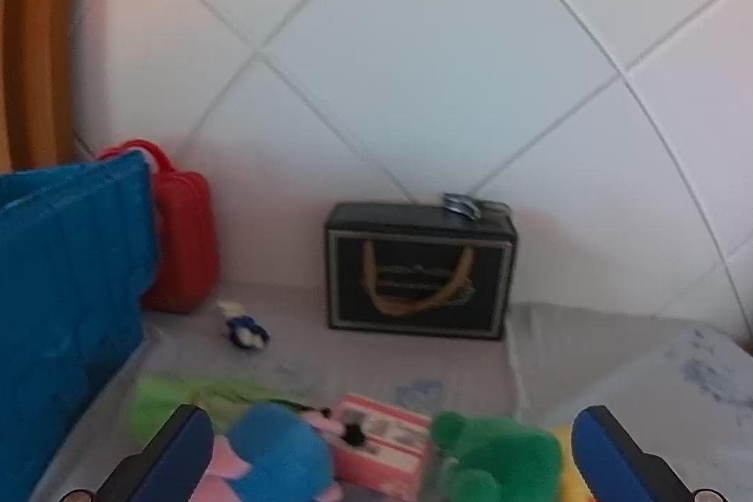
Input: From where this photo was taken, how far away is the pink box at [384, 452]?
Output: roughly 40.0cm
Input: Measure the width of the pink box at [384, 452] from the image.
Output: roughly 8.7cm
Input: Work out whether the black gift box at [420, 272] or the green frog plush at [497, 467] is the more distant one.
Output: the black gift box
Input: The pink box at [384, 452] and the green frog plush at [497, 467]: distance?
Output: roughly 11.7cm
